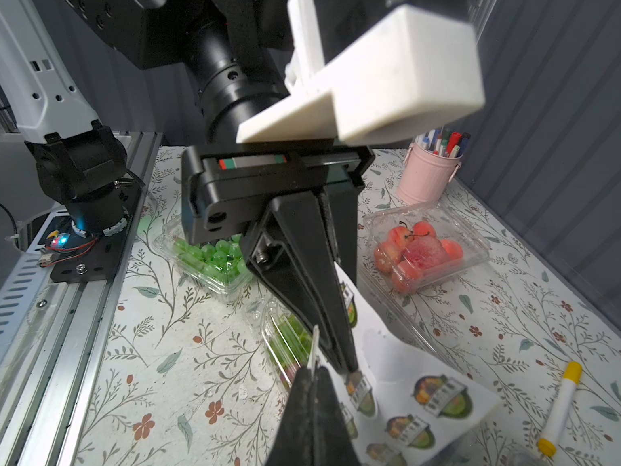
Input: What's the depth to the surface at x=550, y=325 (centimeters)?
Output: 40.7
Input: What's the depth to the surface at x=533, y=437 (centimeters)?
Output: 29.9
Input: What's the depth to the surface at x=246, y=239 (centimeters)?
Output: 14.7
